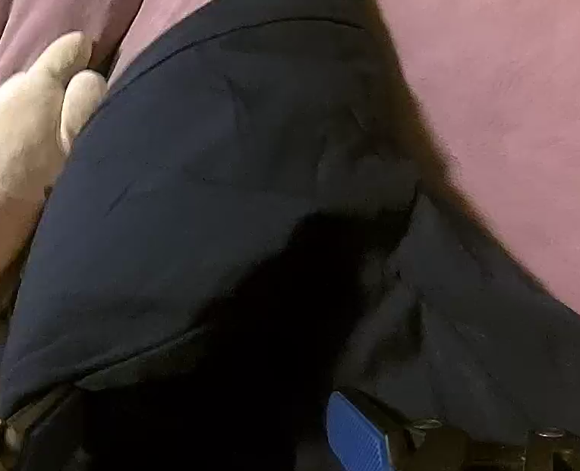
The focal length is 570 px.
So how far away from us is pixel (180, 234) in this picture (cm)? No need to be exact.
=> 15
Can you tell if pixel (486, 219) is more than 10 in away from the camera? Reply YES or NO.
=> NO.
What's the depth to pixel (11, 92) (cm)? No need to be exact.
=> 58
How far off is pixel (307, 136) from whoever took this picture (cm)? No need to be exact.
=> 16
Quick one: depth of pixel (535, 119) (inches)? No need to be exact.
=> 6
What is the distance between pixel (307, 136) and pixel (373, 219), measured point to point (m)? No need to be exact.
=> 0.03
